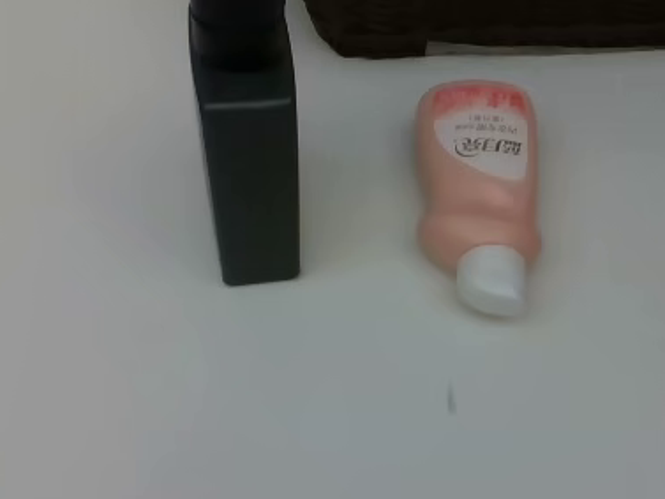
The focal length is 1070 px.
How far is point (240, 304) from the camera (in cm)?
44.2
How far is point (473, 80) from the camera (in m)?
0.529
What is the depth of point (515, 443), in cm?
41.3
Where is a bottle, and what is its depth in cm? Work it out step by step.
Location: (242, 59)
Opposite edges: (198, 101), (295, 91)
Size in the image = sqrt((295 - 198)^2 + (101 - 91)^2) = 98 px
Real size ≈ 3.3 cm
Depth = focal length * real size / size in the image = 1070 * 3.3 / 98 = 36.0 cm
